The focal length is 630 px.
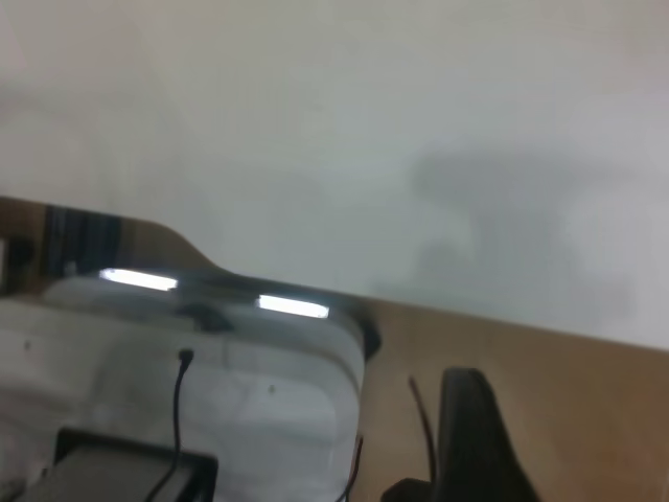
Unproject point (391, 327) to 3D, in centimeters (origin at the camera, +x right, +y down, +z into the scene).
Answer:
(4.4, 5.0, 44.3)

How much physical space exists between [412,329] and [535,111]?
163 mm

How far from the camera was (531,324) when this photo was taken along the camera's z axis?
16.29 inches

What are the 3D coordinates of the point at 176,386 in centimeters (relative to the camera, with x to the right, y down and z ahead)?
(-10.3, 8.8, 43.1)

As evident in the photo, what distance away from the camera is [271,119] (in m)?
0.405

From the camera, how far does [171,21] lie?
1.312 feet

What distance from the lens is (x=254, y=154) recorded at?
410 mm

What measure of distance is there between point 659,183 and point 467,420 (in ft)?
1.150

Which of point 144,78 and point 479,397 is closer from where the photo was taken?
point 479,397

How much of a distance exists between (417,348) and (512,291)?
80 mm

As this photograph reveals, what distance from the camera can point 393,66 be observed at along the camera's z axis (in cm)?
39.5

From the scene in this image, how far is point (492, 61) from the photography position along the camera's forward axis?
1.279ft

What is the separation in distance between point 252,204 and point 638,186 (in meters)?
0.241

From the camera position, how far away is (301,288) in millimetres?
427

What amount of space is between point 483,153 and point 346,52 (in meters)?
0.106

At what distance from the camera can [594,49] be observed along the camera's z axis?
38.5 cm

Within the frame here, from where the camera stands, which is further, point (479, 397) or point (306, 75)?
point (306, 75)

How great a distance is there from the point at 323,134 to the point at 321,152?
1.1 cm

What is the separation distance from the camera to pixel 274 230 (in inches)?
16.39

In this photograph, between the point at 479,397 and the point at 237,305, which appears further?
the point at 237,305

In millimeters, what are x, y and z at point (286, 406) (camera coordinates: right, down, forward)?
(-28, 100, 425)
